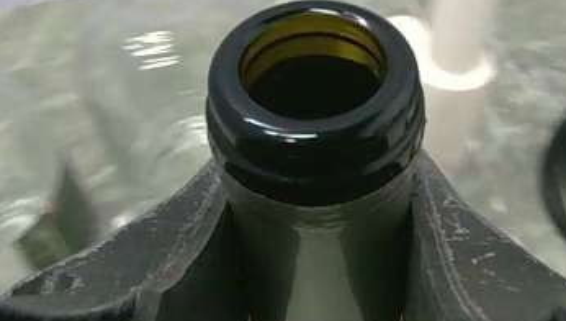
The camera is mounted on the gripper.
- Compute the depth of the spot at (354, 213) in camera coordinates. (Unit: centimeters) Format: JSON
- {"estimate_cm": 9.7}
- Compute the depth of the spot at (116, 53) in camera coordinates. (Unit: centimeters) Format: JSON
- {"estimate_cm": 33.1}
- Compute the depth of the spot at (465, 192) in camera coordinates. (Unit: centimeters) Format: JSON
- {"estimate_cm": 44.8}
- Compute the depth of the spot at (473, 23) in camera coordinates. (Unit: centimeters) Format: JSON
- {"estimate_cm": 25.5}
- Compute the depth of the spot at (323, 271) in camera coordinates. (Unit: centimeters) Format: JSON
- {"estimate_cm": 8.2}
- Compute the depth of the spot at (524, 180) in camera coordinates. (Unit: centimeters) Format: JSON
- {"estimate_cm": 45.0}
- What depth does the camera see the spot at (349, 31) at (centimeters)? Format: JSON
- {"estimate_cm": 10.5}
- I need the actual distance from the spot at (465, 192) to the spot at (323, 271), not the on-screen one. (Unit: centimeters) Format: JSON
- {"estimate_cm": 38.3}
